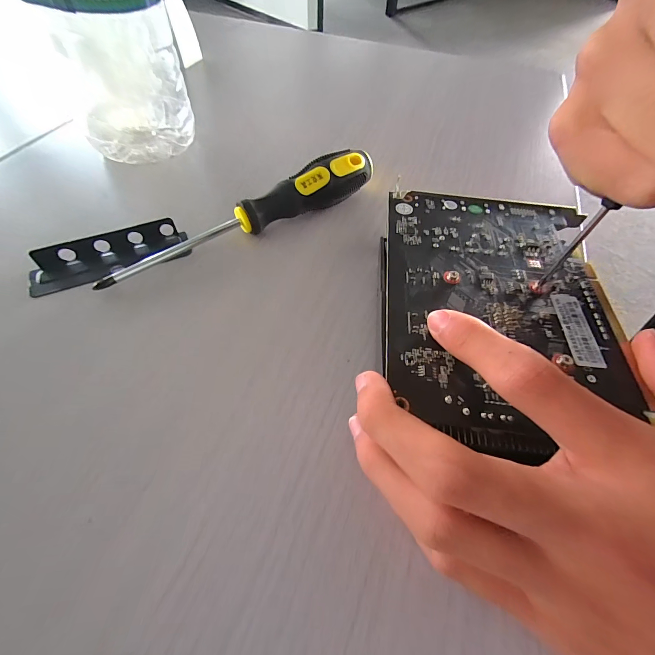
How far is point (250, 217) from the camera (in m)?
0.208
